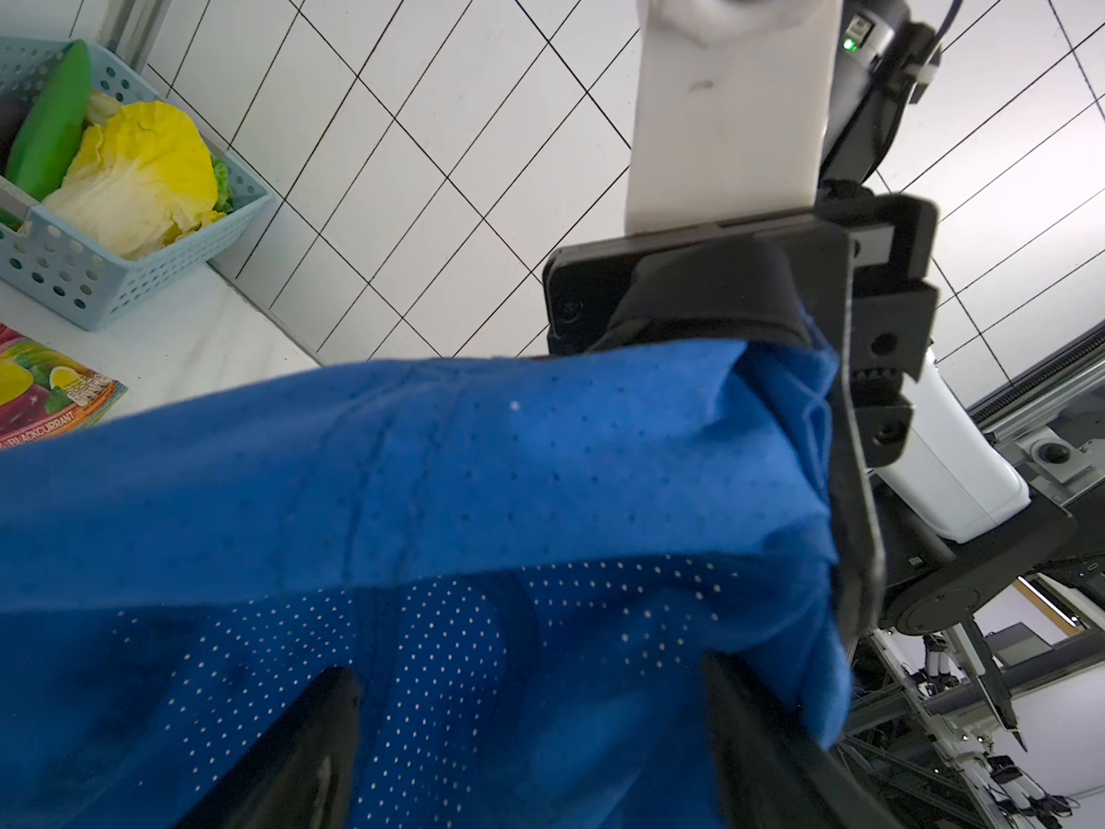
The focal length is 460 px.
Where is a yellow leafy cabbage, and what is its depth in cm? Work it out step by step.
Pixel: (139, 191)
Edge pixels: (100, 125), (162, 247)
Span in the image = √((162 − 100)² + (247 − 125)²) = 137 px
Actual span ≈ 11.8 cm
Depth = focal length × actual span / span in the image = 460 × 11.8 / 137 = 39.6 cm
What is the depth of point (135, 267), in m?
0.364
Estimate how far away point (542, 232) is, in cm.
57.4
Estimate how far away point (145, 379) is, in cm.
40.1
